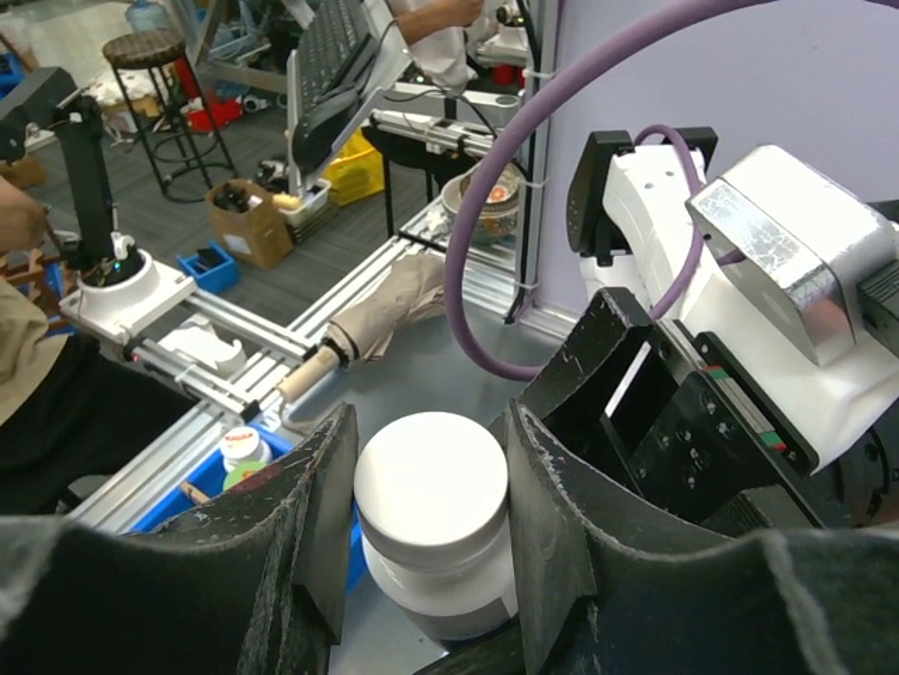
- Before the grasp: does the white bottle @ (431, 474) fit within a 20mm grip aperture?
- no
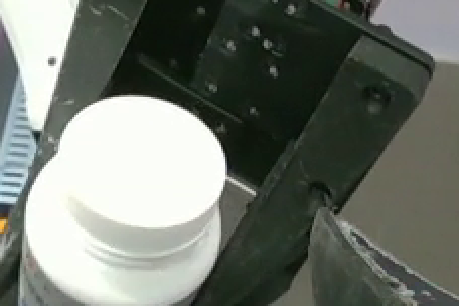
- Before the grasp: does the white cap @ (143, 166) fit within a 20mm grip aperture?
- no
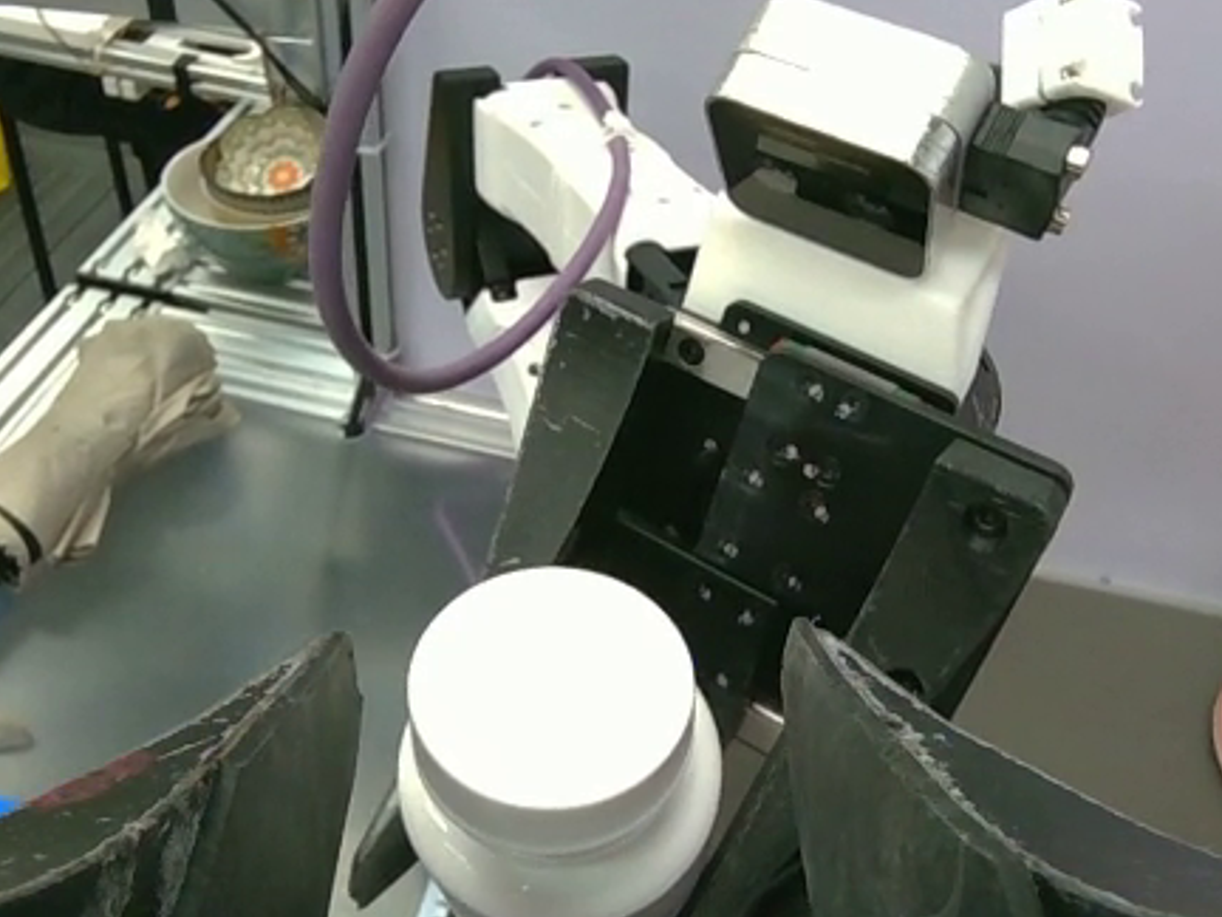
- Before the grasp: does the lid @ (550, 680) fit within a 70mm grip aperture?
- yes
